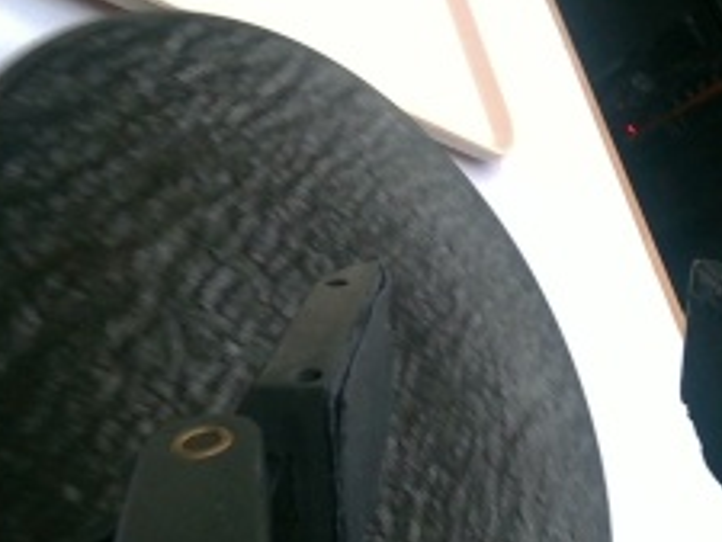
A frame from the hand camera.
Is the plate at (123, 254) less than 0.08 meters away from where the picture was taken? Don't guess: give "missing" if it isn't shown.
No.
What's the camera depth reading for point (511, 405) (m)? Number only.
0.228
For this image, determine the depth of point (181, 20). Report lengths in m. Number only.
0.185
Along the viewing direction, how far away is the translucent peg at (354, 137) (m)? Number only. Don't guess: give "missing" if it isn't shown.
missing
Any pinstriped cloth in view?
No.
